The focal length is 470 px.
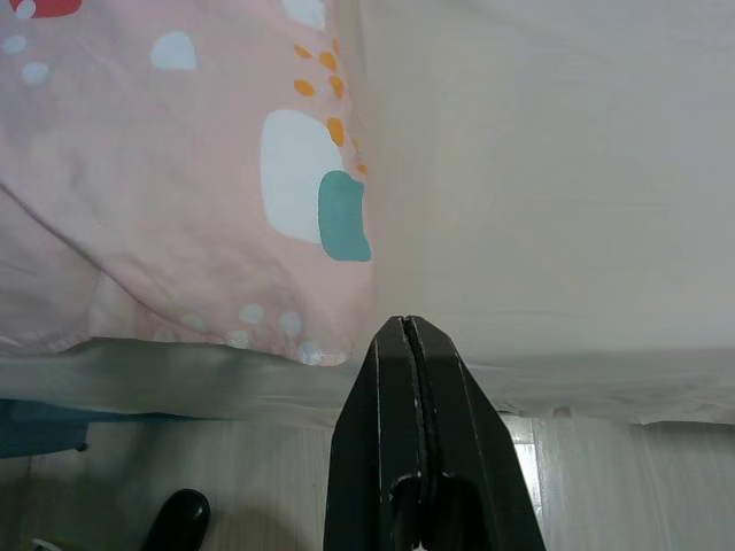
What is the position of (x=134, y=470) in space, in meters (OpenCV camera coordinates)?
(-0.379, 0.324, 0.771)

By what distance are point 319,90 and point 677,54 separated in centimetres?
31.2

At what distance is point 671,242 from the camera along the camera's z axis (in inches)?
13.05

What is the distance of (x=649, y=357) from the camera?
1.048 ft

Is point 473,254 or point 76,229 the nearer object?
point 76,229

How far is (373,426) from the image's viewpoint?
7.5cm

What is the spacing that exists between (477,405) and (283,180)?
190 mm

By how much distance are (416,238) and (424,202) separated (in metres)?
0.029

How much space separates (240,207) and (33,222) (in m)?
0.097

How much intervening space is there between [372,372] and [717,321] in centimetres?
32.6

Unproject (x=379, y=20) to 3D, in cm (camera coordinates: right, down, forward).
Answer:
(1.0, -21.4, 40.1)

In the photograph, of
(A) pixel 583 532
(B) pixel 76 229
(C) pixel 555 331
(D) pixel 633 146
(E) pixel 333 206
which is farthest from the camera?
(A) pixel 583 532

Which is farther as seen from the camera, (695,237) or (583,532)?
(583,532)

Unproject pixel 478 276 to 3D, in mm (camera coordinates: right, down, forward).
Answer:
(76, 3, 324)

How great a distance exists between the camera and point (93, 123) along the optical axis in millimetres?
230

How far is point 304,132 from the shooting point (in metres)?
0.258

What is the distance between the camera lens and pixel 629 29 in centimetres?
39.6

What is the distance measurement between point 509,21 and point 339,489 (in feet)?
1.412

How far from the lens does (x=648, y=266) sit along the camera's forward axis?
326 mm

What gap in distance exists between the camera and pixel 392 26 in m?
0.398

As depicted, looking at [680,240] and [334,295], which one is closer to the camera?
[334,295]

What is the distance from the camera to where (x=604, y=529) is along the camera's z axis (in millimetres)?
717

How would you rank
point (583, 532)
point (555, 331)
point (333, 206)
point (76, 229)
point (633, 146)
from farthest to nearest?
point (583, 532) > point (633, 146) > point (555, 331) > point (333, 206) > point (76, 229)
